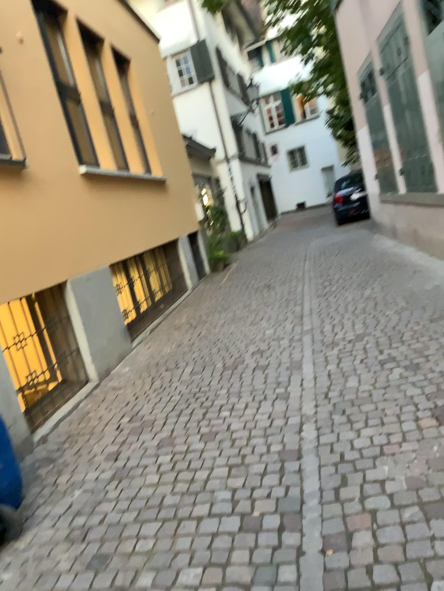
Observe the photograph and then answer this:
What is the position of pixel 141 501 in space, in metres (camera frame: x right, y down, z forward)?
(-0.41, 1.08, 2.52)

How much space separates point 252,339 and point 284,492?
2.65m

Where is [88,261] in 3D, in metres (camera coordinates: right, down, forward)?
(-1.32, -0.28, 4.89)

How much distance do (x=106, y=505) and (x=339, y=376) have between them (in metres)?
1.83

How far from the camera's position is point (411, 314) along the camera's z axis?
14.9 feet

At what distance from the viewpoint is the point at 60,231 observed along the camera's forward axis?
14.8ft

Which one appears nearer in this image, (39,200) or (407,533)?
(407,533)

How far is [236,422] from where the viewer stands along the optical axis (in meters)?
3.18

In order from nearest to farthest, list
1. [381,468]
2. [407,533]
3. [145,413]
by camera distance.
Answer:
1. [407,533]
2. [381,468]
3. [145,413]

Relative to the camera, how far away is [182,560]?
6.63 feet

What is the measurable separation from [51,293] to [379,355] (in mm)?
2795

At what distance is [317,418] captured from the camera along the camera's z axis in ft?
9.86

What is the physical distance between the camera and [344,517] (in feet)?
6.80

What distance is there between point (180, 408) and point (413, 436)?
5.45ft

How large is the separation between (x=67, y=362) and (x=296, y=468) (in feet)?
8.69

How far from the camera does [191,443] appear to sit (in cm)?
302

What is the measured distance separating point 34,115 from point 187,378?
2766 mm

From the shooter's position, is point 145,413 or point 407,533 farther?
point 145,413

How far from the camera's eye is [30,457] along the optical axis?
324 cm

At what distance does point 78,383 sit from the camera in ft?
14.9

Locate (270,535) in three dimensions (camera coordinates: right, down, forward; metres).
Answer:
(0.21, 1.04, 2.07)

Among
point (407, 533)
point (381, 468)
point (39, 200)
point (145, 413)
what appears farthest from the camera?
point (39, 200)
